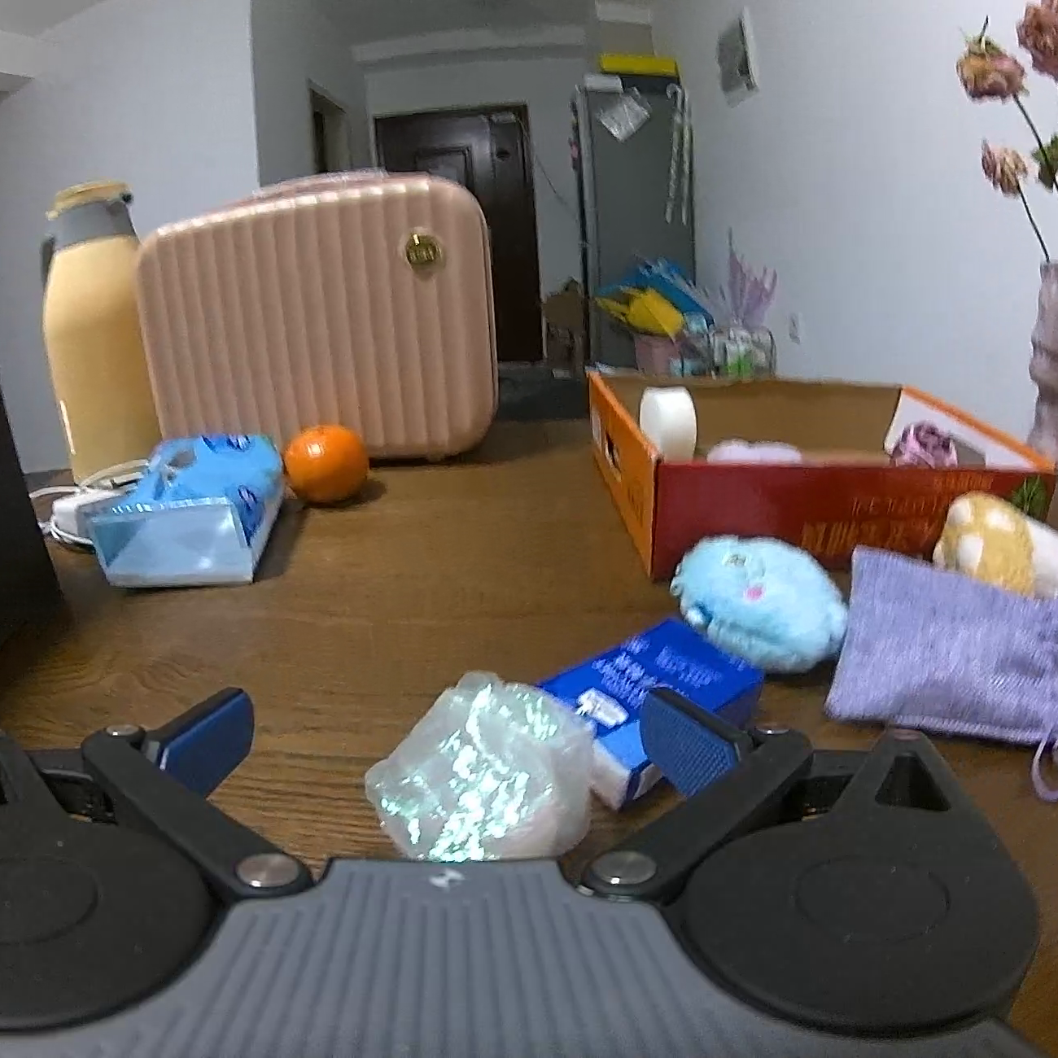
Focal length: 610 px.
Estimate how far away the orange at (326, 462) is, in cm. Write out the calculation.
Physical span: about 6.1 cm
Opposite edges: (320, 426), (334, 505)
Span in the image = sqrt((334 - 320)^2 + (505 - 426)^2) = 80 px
Distance = focal length * physical span / span in the image = 610 * 6.1 / 80 = 46.5 cm
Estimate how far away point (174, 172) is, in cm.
225.0
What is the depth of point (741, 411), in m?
0.493
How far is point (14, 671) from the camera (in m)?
0.281
